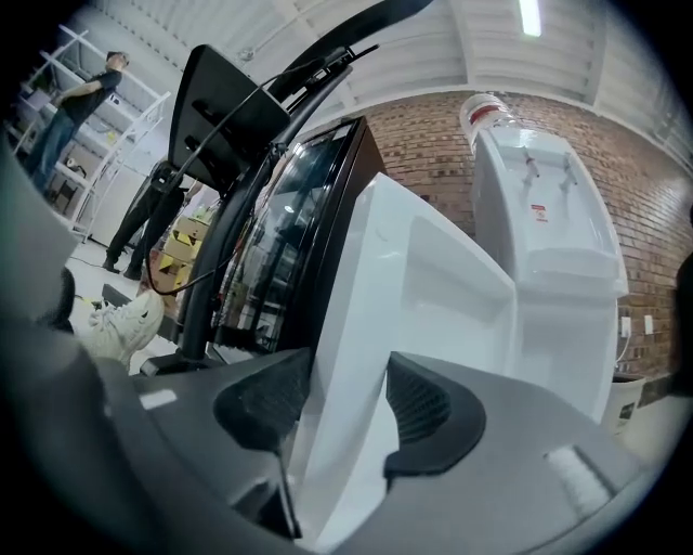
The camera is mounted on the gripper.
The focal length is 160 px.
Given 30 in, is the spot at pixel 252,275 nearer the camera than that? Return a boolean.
True

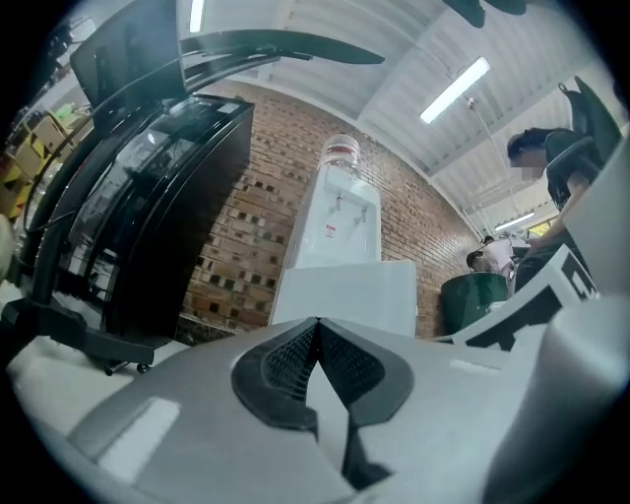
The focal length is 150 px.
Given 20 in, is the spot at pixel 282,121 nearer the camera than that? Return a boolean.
False

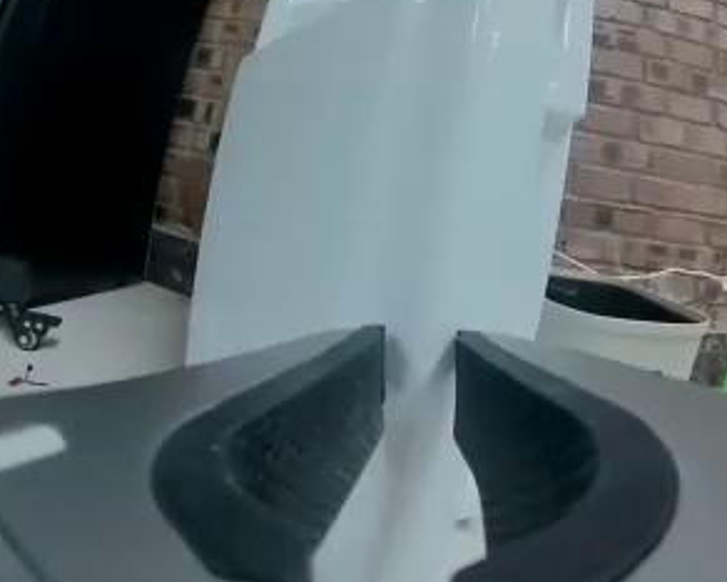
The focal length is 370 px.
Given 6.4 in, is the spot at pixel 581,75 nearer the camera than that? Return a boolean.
False

